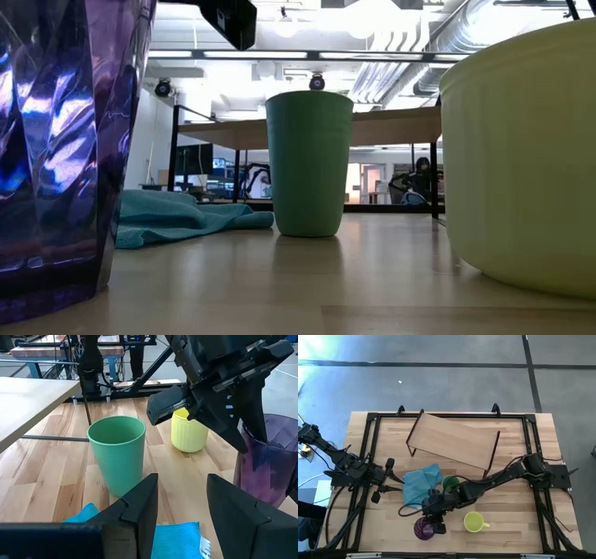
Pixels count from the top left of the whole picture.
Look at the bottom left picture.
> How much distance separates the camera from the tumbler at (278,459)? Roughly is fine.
approx. 22 cm
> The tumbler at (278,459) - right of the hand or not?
yes
